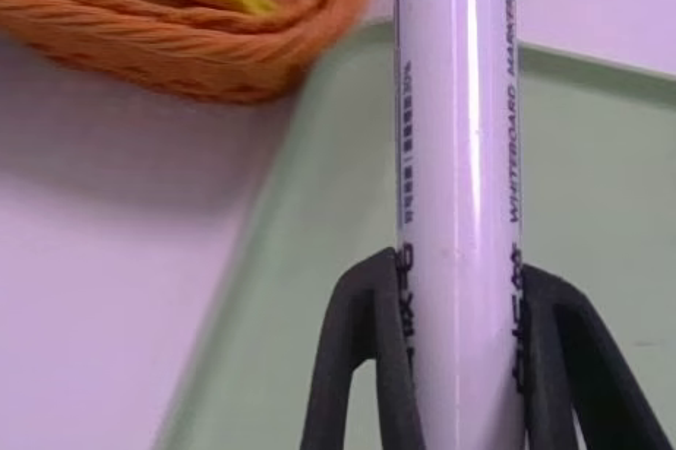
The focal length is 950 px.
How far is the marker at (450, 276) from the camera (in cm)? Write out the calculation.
Actual size ≈ 1.4 cm
Opposite edges: (400, 278), (520, 275)
Apparent size = √((520 - 400)² + (278 - 275)²) = 120 px
Distance = focal length × actual size / apparent size = 950 × 1.4 / 120 = 11.1 cm
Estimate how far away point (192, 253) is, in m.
0.37
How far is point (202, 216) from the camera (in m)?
0.38
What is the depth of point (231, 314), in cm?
35.4
